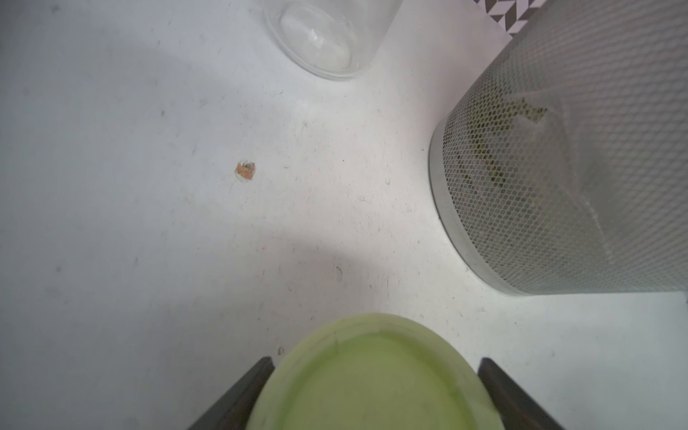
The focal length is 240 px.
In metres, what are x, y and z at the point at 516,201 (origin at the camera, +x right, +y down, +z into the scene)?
(0.095, -0.016, 0.148)

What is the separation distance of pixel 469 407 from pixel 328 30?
0.812ft

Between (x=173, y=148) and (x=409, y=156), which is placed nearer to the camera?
(x=173, y=148)

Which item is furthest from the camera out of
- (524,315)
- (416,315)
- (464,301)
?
(524,315)

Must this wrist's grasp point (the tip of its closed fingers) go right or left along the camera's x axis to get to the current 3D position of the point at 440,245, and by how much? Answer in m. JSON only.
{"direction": "right", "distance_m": 0.064}

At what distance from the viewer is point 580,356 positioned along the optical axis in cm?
23.8

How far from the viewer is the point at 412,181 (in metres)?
0.20

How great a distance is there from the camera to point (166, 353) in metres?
0.10

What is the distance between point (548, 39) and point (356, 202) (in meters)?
0.14

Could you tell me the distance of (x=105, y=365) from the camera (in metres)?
0.09

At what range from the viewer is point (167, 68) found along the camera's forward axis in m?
0.14

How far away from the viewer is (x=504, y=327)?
20.1 cm

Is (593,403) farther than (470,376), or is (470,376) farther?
(593,403)

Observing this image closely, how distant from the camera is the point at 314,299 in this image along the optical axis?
0.14 meters

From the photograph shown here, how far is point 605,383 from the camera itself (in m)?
0.24

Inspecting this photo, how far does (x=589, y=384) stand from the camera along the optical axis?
23.2 cm

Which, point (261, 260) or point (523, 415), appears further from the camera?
point (261, 260)

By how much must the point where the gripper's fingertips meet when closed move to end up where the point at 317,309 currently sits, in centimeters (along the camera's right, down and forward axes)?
(-2.5, -0.7, 4.1)

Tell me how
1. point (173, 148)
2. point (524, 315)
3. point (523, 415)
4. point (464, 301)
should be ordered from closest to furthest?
point (523, 415), point (173, 148), point (464, 301), point (524, 315)

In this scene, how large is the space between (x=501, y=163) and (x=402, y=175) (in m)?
0.07

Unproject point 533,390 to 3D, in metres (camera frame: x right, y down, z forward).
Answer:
(0.138, 0.123, 0.195)

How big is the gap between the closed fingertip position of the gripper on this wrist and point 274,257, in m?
0.07

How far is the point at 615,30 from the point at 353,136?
141 millimetres

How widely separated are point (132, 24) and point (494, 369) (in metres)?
0.24

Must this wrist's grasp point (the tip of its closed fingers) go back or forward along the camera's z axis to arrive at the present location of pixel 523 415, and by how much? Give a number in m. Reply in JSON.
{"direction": "back", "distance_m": 0.031}

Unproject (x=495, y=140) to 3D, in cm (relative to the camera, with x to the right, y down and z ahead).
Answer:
(8.6, -5.3, 15.5)

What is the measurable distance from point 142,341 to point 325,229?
0.10 metres
